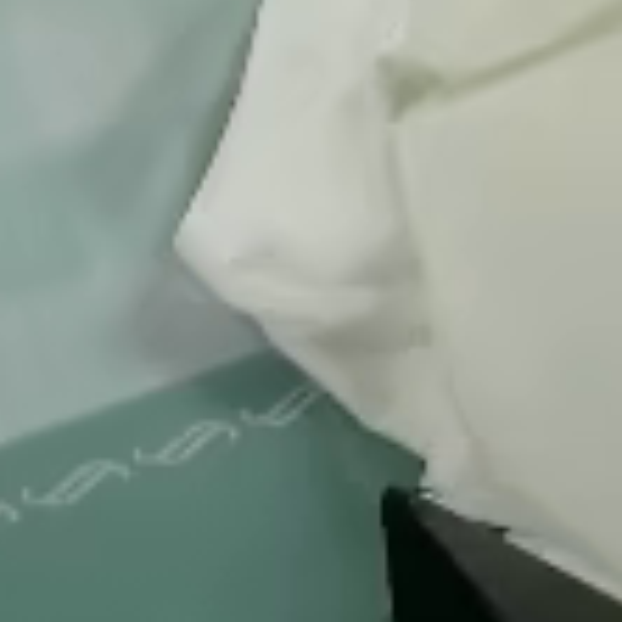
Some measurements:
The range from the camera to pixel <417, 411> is 410 mm.
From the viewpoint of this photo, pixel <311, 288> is 397 mm away.
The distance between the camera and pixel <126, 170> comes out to 373 mm.
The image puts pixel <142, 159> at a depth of 375 mm.
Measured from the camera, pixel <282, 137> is 392 mm away.
